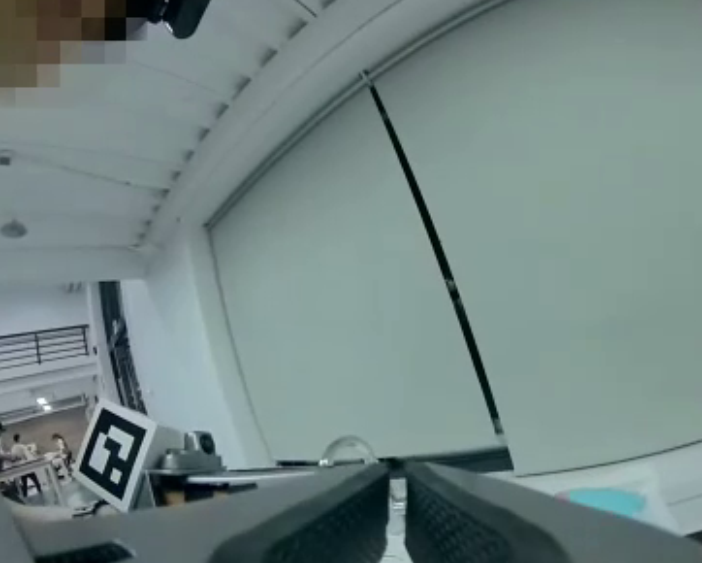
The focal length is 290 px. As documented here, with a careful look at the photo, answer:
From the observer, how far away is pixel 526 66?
1.107 metres

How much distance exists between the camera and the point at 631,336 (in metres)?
0.819

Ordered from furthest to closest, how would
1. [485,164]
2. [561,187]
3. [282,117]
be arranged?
[282,117]
[485,164]
[561,187]

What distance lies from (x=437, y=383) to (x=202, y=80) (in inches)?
91.64

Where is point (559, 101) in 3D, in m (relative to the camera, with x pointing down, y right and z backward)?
(-0.833, 0.885, -1.020)

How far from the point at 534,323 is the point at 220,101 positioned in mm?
2382

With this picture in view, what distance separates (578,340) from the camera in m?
0.950

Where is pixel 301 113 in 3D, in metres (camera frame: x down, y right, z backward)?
(-1.119, -0.344, -1.862)

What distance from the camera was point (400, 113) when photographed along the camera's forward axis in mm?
1524

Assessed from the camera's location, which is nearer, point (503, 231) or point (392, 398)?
point (503, 231)

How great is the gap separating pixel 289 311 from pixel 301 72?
58.65 inches

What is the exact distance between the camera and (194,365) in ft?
7.938

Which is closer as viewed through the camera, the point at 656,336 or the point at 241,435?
the point at 656,336

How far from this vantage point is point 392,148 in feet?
5.049

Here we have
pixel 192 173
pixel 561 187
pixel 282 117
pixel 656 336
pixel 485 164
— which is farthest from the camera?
pixel 192 173

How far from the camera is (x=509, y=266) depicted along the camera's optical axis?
1154 millimetres

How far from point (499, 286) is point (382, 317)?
2.044ft

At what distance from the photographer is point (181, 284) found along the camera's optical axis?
2542 mm

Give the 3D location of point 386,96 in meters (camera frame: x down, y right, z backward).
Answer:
(-1.084, 0.183, -1.582)

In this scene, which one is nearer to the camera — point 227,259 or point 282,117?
point 282,117

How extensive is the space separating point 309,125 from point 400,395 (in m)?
1.799

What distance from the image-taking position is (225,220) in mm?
2481

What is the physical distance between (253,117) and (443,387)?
200.3cm
